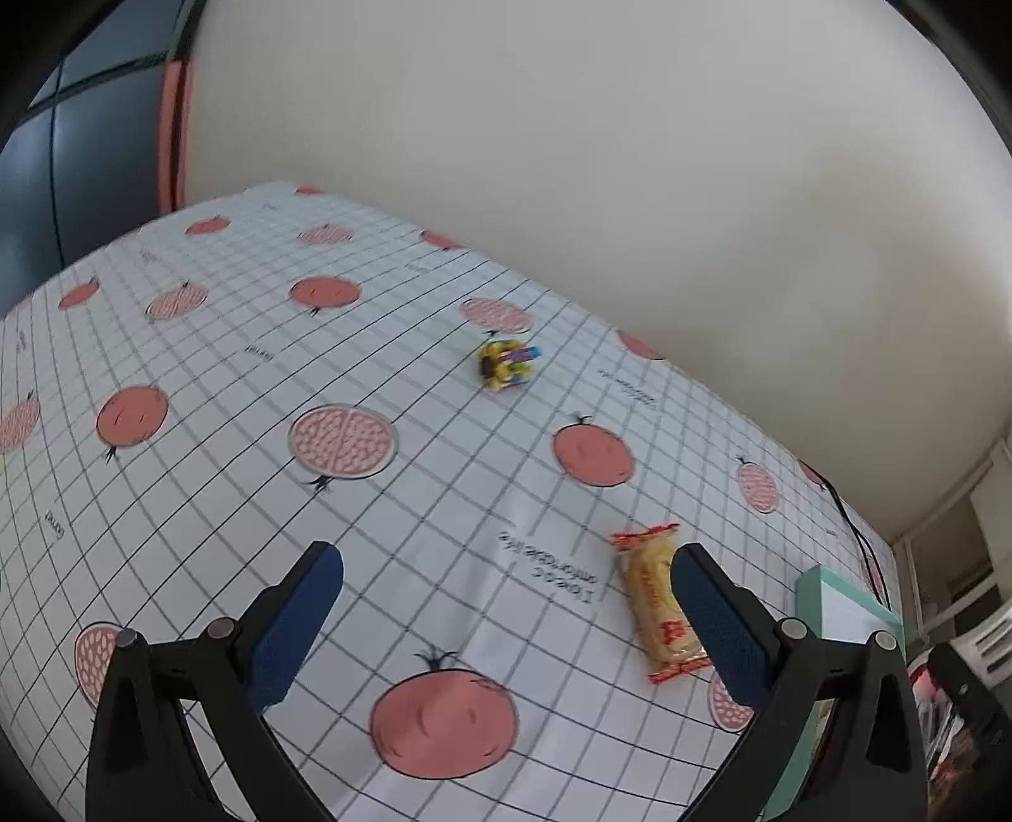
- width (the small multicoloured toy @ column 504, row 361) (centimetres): 4.0
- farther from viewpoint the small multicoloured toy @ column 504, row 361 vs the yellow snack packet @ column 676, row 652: small multicoloured toy
